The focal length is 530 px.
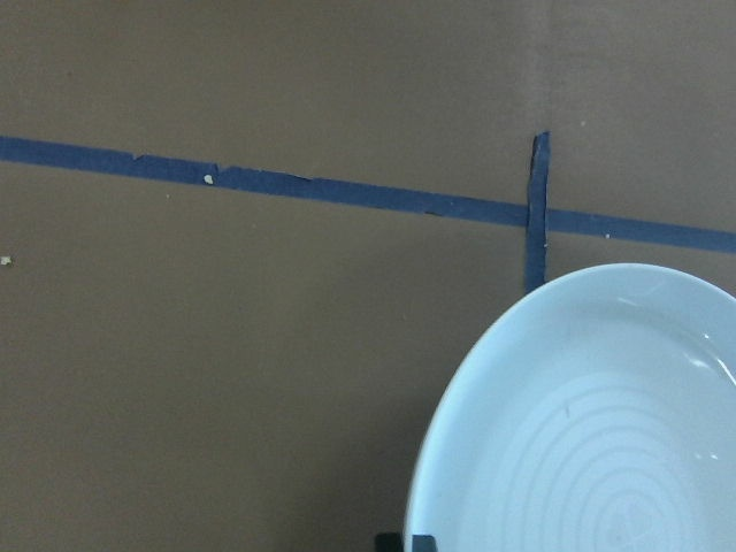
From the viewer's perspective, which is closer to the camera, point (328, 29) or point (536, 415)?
point (536, 415)

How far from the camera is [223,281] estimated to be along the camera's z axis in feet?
0.670

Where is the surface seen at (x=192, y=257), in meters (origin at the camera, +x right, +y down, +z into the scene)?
(-0.067, -0.008, 0.204)

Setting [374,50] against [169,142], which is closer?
[169,142]

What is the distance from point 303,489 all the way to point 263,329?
0.060 m

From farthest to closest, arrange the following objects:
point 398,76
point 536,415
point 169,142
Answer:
1. point 398,76
2. point 169,142
3. point 536,415

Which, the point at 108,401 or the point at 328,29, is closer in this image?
the point at 108,401

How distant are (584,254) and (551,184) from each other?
0.034 metres

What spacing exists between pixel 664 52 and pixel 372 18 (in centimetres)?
14.2

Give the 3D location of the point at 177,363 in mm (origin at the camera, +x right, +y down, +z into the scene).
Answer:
(-70, 31, 197)

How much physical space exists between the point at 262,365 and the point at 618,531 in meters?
0.140

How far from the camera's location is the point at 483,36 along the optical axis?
24.1cm

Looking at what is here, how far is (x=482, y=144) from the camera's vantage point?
0.232 metres

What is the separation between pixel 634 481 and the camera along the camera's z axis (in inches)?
7.53

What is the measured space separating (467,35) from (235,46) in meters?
0.102

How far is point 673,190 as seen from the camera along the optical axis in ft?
0.798

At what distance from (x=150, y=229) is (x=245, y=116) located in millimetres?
59

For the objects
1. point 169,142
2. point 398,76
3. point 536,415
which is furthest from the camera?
point 398,76

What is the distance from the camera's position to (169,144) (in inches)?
8.26

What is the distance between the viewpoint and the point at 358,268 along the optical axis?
21.3cm

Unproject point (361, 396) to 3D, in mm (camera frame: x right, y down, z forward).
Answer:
(-3, 45, 205)

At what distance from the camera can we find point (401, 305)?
0.701 ft

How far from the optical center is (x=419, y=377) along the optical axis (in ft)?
0.686
